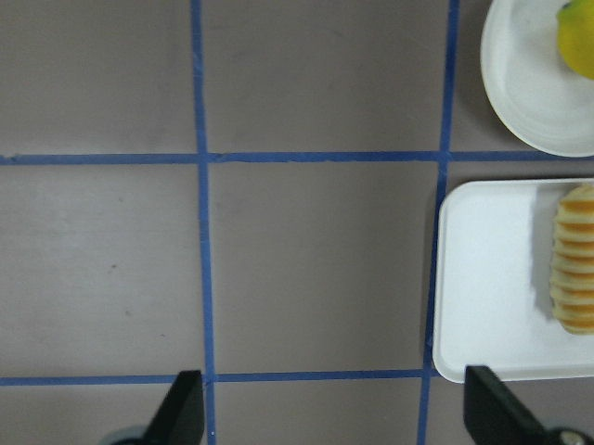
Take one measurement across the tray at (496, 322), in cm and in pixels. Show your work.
Real size ≈ 22.1 cm
Edges: (513, 181), (513, 379)
Size in pixels = 379 − 181 = 198 px
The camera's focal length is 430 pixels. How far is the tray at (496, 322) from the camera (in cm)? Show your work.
Distance = focal length × real size / size in pixels = 430 × 22.1 / 198 = 48.0 cm
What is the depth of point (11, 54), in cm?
39.7
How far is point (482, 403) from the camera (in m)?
0.13
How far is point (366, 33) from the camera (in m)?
0.40
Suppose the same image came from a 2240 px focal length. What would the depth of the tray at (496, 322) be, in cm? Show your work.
Distance = focal length × real size / size in pixels = 2240 × 22.1 / 198 = 250.0 cm
